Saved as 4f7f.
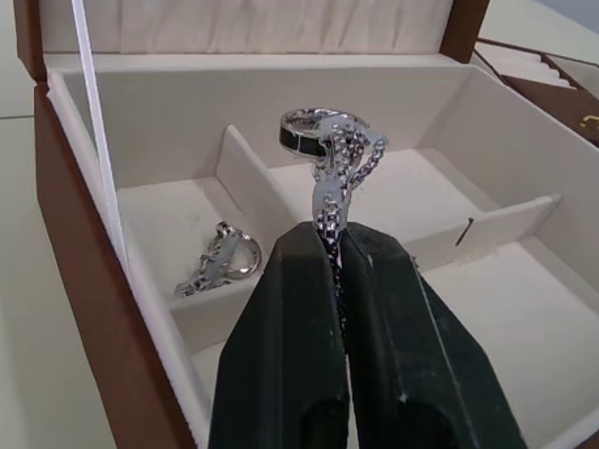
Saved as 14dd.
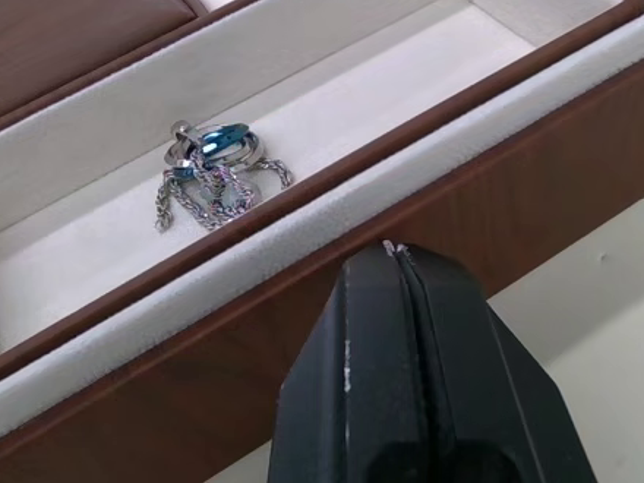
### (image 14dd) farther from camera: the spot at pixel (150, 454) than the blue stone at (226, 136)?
nope

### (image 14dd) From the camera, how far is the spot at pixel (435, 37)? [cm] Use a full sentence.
The spot at pixel (435, 37) appears at a camera distance of 15.5 cm.

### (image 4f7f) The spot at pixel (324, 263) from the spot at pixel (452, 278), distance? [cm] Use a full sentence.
The estimated distance from the spot at pixel (452, 278) to the spot at pixel (324, 263) is 15.9 cm.

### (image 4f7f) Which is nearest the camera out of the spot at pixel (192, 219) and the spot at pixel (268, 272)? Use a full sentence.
Between the spot at pixel (268, 272) and the spot at pixel (192, 219), the nearer to the camera turns out to be the spot at pixel (268, 272).

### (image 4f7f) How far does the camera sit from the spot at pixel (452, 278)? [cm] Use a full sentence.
The spot at pixel (452, 278) sits 22.6 cm from the camera.

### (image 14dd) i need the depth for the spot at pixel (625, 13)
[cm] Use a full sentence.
Looking through the camera, the spot at pixel (625, 13) is about 10.5 cm away.

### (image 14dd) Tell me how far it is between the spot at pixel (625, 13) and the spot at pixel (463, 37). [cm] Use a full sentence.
A straight line from the spot at pixel (625, 13) to the spot at pixel (463, 37) would be 5.4 cm long.

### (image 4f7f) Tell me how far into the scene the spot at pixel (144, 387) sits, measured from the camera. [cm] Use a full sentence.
Relative to the camera, the spot at pixel (144, 387) sits at a depth of 11.0 cm.

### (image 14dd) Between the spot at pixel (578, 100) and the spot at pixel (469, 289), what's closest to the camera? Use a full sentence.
The nearer to the camera, of the spot at pixel (578, 100) and the spot at pixel (469, 289), is the spot at pixel (469, 289).

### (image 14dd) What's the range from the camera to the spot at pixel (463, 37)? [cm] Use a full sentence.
Judging by eye, the spot at pixel (463, 37) is 15.3 cm from the camera.

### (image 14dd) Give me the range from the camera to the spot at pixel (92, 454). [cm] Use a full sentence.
The spot at pixel (92, 454) has a depth from the camera of 10.5 cm.

